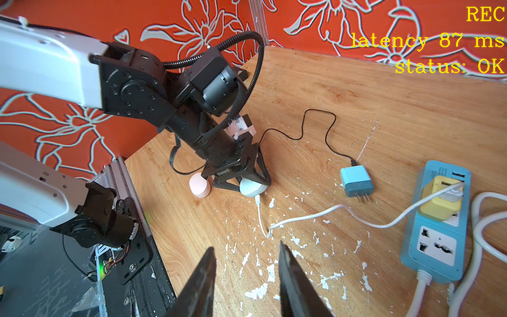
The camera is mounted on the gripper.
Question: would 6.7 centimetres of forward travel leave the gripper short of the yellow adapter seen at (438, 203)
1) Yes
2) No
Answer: 1

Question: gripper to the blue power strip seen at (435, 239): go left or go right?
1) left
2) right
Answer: 2

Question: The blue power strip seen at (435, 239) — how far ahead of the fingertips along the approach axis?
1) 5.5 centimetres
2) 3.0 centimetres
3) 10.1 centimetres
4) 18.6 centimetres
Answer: 3

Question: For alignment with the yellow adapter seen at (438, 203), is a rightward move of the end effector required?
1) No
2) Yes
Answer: 2

